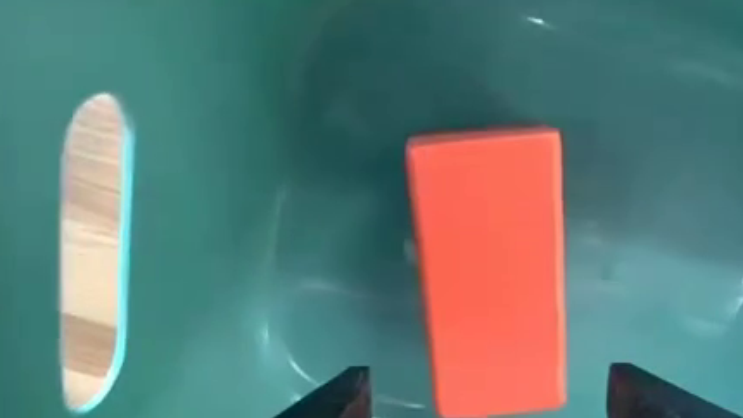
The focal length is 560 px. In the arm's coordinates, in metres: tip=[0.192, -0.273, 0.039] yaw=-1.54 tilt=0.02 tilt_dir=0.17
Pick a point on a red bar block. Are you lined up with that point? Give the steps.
Red bar block: at (484, 275)
Where the gripper would land: (490, 357)
Error right in the image ≈ -0.001 m
Error up in the image ≈ 0.018 m
Image right, in the arm's axes = (cos(yaw), sin(yaw)) = (cos(-1.54), sin(-1.54)) = (0.031, -1.000)
Image up, in the arm's axes = (-sin(yaw), cos(yaw)) = (1.000, 0.031)
Move = error right * image right + error up * image up = -0.001 * (0.031, -1.000) + 0.018 * (1.000, 0.031) = (0.018, 0.002) m
Goal = tip + move = (0.192, -0.273) + (0.018, 0.002) = (0.210, -0.271) m
Length of the move = sqrt(0.018^2 + 0.002^2) = 0.018 m
Lined up (within 0.02 m)? 0.018 < 0.02, so yes
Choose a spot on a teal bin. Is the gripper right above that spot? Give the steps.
Teal bin: at (16, 239)
Where the gripper would land: (490, 357)
Error right in the image ≈ -0.060 m
Error up in the image ≈ 0.038 m
Image right, in the arm's axes = (cos(yaw), sin(yaw)) = (cos(-1.54), sin(-1.54)) = (0.031, -1.000)
Image up, in the arm's axes = (-sin(yaw), cos(yaw)) = (1.000, 0.031)
Move = error right * image right + error up * image up = -0.060 * (0.031, -1.000) + 0.038 * (1.000, 0.031) = (0.036, 0.061) m
Goal = tip + move = (0.192, -0.273) + (0.036, 0.061) = (0.228, -0.212) m
Length of the move = sqrt(0.036^2 + 0.061^2) = 0.071 m
Lined up (within 0.02 m)? 0.071 >= 0.02, so no
